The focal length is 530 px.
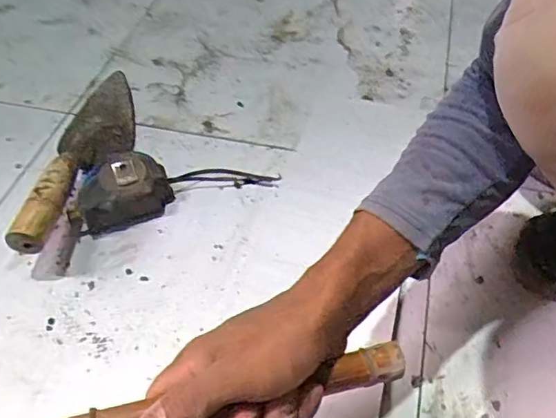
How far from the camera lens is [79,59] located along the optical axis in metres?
0.917

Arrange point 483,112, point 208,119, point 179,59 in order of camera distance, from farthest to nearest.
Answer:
point 179,59 > point 208,119 > point 483,112

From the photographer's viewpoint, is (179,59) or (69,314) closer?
(69,314)

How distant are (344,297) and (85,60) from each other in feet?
2.422

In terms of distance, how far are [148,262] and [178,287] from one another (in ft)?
0.158

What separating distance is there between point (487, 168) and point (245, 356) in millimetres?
222

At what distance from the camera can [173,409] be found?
1.080 feet

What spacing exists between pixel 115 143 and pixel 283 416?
0.505 meters

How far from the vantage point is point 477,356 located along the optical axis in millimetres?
512

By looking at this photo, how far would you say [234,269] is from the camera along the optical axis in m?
0.591

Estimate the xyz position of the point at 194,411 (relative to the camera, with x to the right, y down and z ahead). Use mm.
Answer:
(-47, 118, 325)

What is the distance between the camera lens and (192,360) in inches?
13.66

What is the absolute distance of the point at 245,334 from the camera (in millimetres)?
338

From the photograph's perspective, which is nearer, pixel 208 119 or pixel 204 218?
pixel 204 218

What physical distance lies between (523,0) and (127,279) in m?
0.483

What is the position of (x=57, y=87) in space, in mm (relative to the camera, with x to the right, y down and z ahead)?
(-343, -193, 873)

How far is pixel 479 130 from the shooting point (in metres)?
0.385

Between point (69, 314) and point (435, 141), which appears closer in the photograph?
point (435, 141)

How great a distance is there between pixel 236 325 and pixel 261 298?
0.222 metres

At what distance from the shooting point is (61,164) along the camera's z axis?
0.618m

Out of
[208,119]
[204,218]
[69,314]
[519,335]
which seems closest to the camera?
[519,335]

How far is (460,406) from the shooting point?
484mm

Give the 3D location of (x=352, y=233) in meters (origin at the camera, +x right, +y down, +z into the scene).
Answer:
(0.053, 0.017, 0.371)
